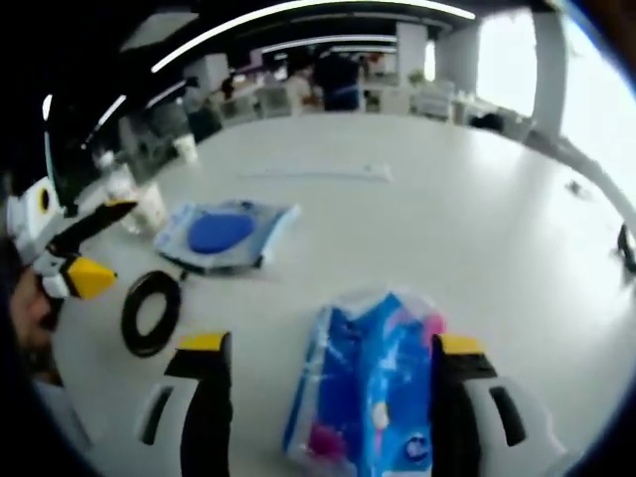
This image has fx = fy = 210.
real distance the spot at [293, 132] to the spot at [475, 123] - 227.7 cm.
the spot at [313, 149] depth from viewpoint - 45.5 cm.
closer: the spot at [263, 378] or the spot at [338, 150] - The spot at [263, 378].
the spot at [283, 158] depth from viewpoint - 43.0 cm.
measured depth of the spot at [267, 100] - 212.5 cm.
the spot at [475, 123] depth from viewpoint - 164.6 cm.
